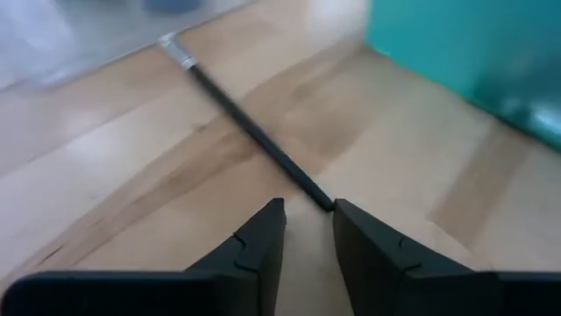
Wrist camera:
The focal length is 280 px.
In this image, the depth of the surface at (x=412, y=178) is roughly 5.0 inches.
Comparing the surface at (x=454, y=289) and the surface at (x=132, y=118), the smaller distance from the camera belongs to the surface at (x=454, y=289).
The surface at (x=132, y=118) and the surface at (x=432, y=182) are 5.1 inches apart.
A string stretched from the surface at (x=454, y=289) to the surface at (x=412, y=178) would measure 3.6 inches.
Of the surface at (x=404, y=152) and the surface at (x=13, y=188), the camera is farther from the surface at (x=404, y=152).
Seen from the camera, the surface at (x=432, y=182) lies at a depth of 5.0 inches.
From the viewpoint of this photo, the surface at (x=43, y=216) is 3.2 inches away.
